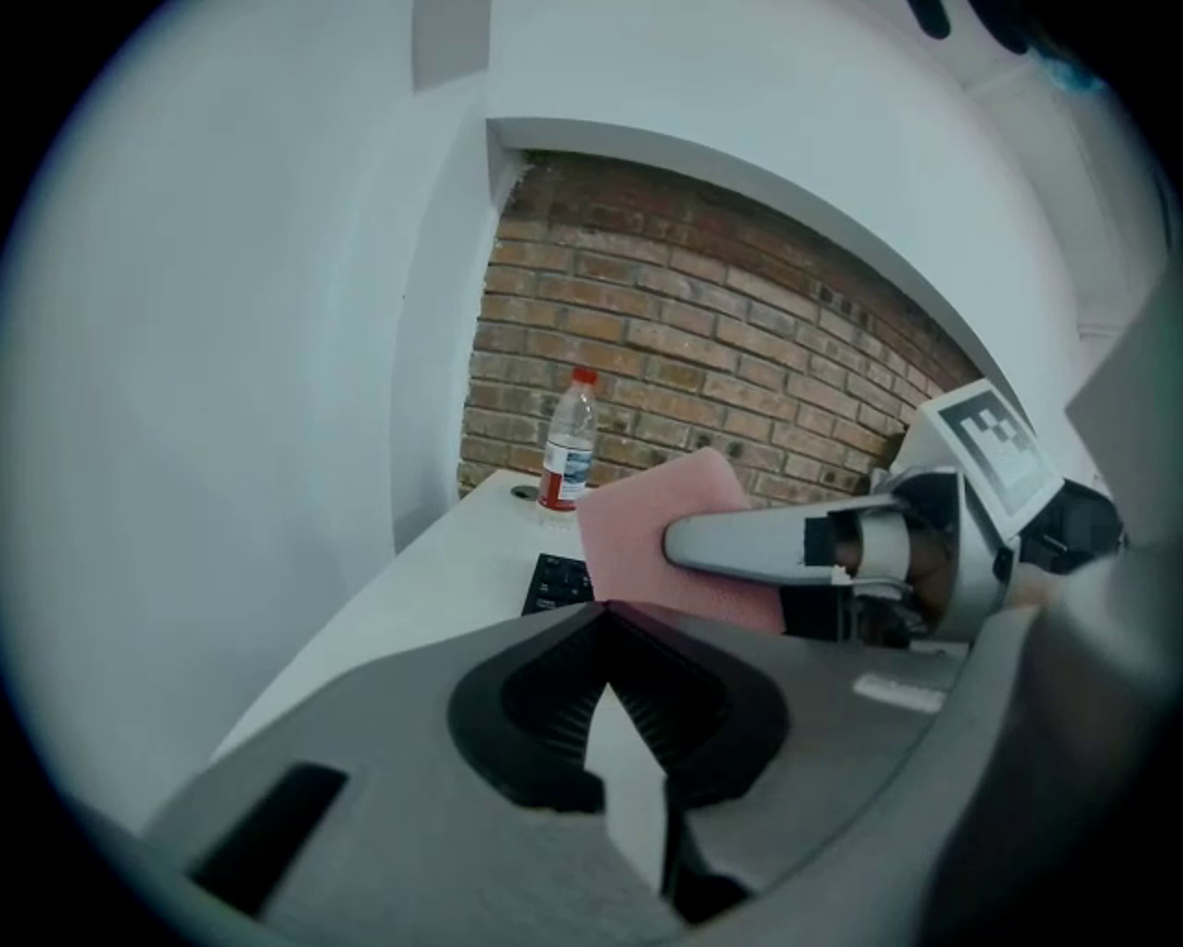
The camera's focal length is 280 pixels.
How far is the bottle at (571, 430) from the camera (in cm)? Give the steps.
Real span ≈ 20.5 cm
Opposite edges: (557, 520), (582, 369)
Span in pixels = √((582 - 557)² + (520 - 369)²) = 153 px
Depth = focal length × real span / span in pixels = 280 × 20.5 / 153 = 37.5 cm
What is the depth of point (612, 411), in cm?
55.2
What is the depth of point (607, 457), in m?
0.577
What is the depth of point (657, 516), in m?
0.147
